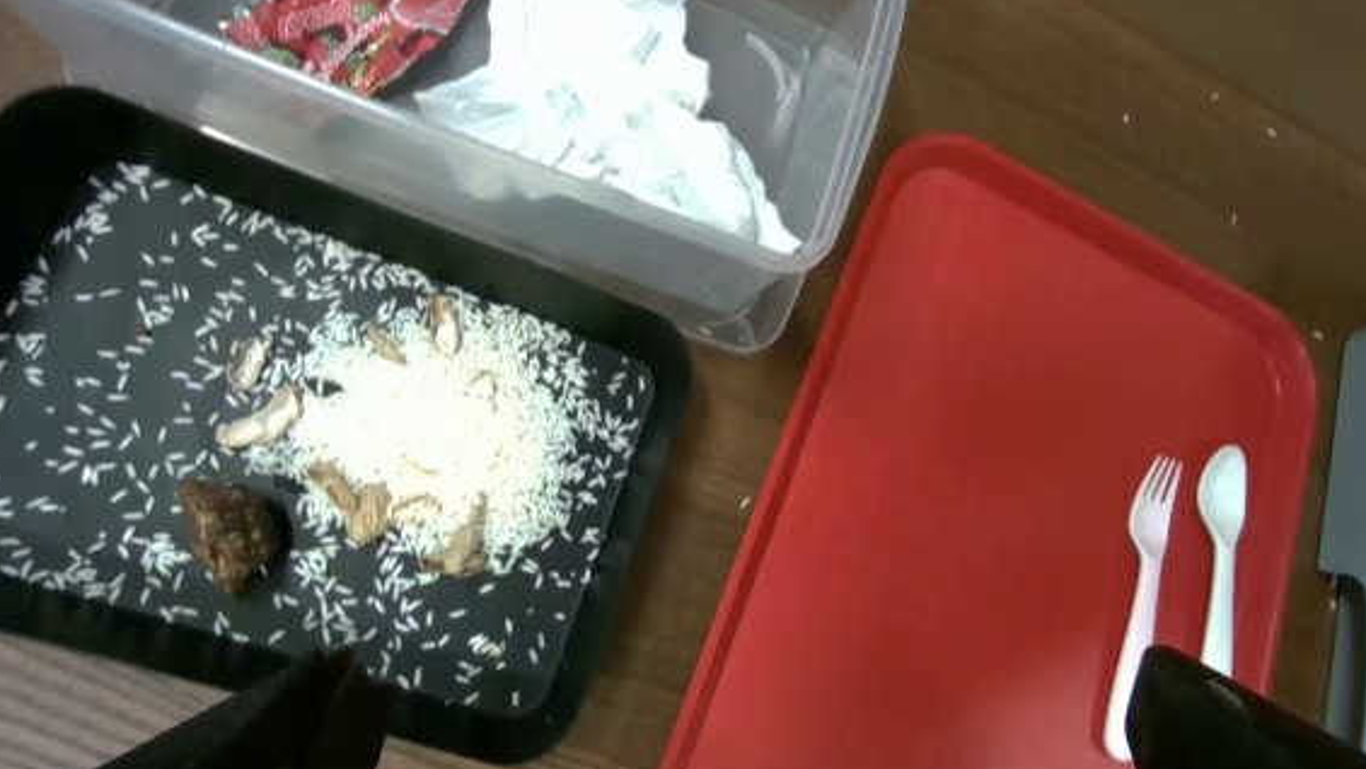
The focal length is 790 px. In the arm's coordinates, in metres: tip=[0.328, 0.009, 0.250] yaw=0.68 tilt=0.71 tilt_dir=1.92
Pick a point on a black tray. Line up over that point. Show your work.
Black tray: at (68, 131)
Going straight down, the gripper lands at: (594, 609)
Offset right in the picture ≈ -0.213 m
Offset up in the picture ≈ 0.181 m
Picture right, in the arm's axes = (cos(yaw), sin(yaw)) = (cos(0.68), sin(0.68)) = (0.778, 0.629)
Picture up, in the arm's axes = (-sin(yaw), cos(yaw)) = (-0.629, 0.778)
Move = offset right × picture right + offset up × picture up = -0.213 × (0.778, 0.629) + 0.181 × (-0.629, 0.778) = (-0.280, 0.007) m
Goal = tip + move = (0.328, 0.009) + (-0.280, 0.007) = (0.048, 0.016) m
Length of the move = √((-0.280)² + 0.007²) = 0.280 m
Lined up before the move (within 0.02 m)? 0.280 ≥ 0.02, so no
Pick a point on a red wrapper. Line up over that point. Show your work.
Red wrapper: at (349, 25)
Going straight down, the gripper lands at: (594, 609)
Offset right in the picture ≈ -0.122 m
Offset up in the picture ≈ 0.254 m
Picture right, in the arm's axes = (cos(yaw), sin(yaw)) = (cos(0.68), sin(0.68)) = (0.778, 0.629)
Picture up, in the arm's axes = (-sin(yaw), cos(yaw)) = (-0.629, 0.778)
Move = offset right × picture right + offset up × picture up = -0.122 × (0.778, 0.629) + 0.254 × (-0.629, 0.778) = (-0.255, 0.121) m
Goal = tip + move = (0.328, 0.009) + (-0.255, 0.121) = (0.073, 0.130) m
Length of the move = √((-0.255)² + 0.121²) = 0.282 m
Lined up before the move (within 0.02 m)? 0.282 ≥ 0.02, so no
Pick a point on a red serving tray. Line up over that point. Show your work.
Red serving tray: at (1040, 356)
Going straight down, the gripper lands at: (594, 609)
Offset right in the picture ≈ 0.234 m
Offset up in the picture ≈ 0.134 m
Picture right, in the arm's axes = (cos(yaw), sin(yaw)) = (cos(0.68), sin(0.68)) = (0.778, 0.629)
Picture up, in the arm's axes = (-sin(yaw), cos(yaw)) = (-0.629, 0.778)
Move = offset right × picture right + offset up × picture up = 0.234 × (0.778, 0.629) + 0.134 × (-0.629, 0.778) = (0.098, 0.251) m
Goal = tip + move = (0.328, 0.009) + (0.098, 0.251) = (0.426, 0.260) m
Length of the move = √(0.098² + 0.251²) = 0.269 m
Lined up before the move (within 0.02 m)? 0.269 ≥ 0.02, so no
